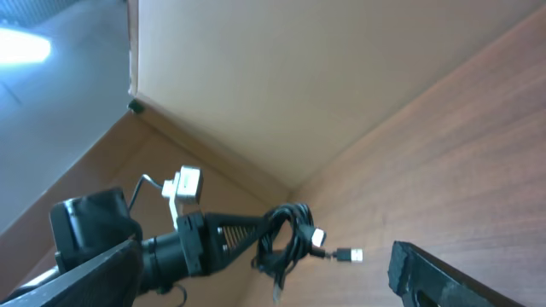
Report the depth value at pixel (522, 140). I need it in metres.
Looks like 0.32 metres.
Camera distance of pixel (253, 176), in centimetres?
117 centimetres from the camera.
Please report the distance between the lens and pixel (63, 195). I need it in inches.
Roughly 37 inches.
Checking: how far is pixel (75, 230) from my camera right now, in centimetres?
That's 28 centimetres.
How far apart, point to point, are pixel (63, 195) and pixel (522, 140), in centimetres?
My estimate is 119 centimetres.
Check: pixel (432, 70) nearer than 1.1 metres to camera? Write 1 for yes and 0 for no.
1
